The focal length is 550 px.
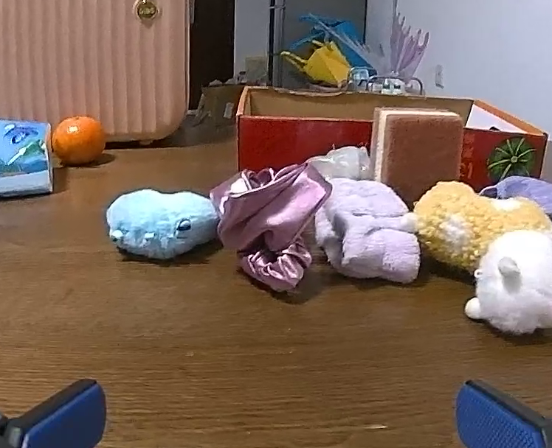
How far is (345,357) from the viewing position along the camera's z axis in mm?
287

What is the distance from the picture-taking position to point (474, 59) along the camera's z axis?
1771 millimetres

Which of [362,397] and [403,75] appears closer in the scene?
[362,397]

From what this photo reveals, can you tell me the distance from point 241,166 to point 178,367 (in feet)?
0.99

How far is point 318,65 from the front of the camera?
111.93 inches

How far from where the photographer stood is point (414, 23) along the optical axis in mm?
2334

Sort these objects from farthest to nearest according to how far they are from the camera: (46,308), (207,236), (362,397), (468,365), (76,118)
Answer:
(76,118)
(207,236)
(46,308)
(468,365)
(362,397)

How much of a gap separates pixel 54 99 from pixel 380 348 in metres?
0.54

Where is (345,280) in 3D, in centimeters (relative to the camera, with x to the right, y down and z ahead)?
(4.7, 3.8, 36.9)

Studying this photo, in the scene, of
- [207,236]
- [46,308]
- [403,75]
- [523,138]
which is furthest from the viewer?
[403,75]

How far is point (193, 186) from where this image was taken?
0.56 metres

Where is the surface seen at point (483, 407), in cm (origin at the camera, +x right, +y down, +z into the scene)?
(5.0, 4.4, 12.1)

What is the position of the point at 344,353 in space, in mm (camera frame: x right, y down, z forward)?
(37, 70, 291)

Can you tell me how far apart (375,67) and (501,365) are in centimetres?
276.7

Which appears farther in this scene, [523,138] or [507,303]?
[523,138]

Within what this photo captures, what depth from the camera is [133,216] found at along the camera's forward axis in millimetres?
380

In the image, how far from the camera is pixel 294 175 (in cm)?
33.6

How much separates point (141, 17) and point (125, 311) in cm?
44.1

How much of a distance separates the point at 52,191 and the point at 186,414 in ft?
1.17

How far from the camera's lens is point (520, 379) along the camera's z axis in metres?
0.27

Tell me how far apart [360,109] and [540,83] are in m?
0.90

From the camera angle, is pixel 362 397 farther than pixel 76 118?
No

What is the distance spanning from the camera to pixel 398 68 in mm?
2574
